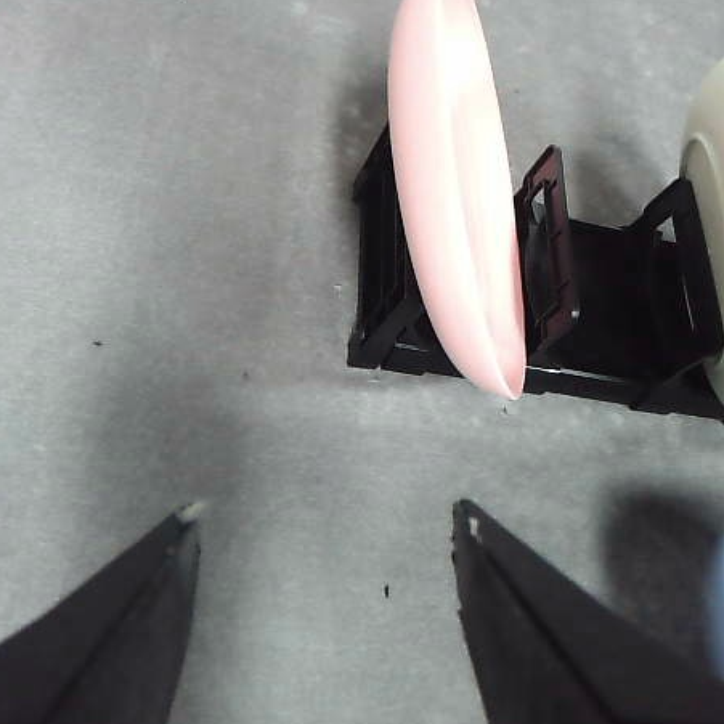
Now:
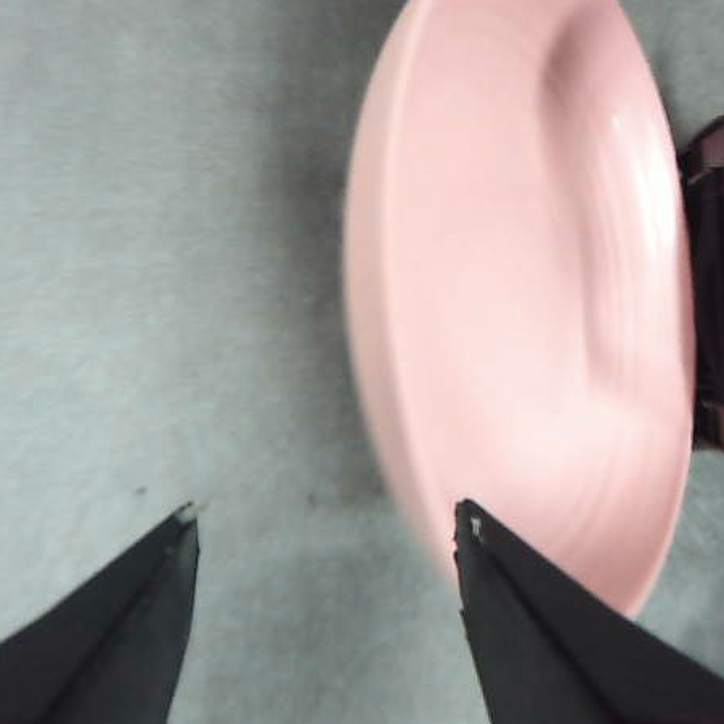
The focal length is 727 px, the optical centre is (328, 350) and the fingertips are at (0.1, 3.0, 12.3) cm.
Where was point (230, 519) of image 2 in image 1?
[173, 378]
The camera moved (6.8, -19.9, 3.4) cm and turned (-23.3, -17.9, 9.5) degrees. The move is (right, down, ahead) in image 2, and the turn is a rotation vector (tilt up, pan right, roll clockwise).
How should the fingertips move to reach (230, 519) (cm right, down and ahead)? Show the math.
In image 1: (173, 378)
Lens distortion: small
Corrected for the turn = (173, 378) rotated by (23.3, 17.9, -9.5) degrees = (383, 78)
Disparity in y = 78 - 519 = -441 px
Pixels from centre = 78 - 350 = -272 px
Depth = (focal length * move down - pixels from centre * move ahead) / disparity = (727 * (-19.9) - (-272) * 3.4) / (-441) = (-14467.3 - (-924.8)) / (-441) = -13542.5 / (-441) = 30.7 cm
Right of the camera = (x - centre x) * depth / focal length = (230 - 328) * 30.7 / 727 = -4.1 cm
Down from the camera = (y - centre y) * depth / focal length = (519 - 350) * 30.7 / 727 = 7.1 cm
From the fingertips = (right, down, depth) - fingertips = (-4.1, 7.1, 30.7) - (0.1, 3.0, 12.3) = (-4.2, 4.1, 18.4) cm
Between the fingers? no
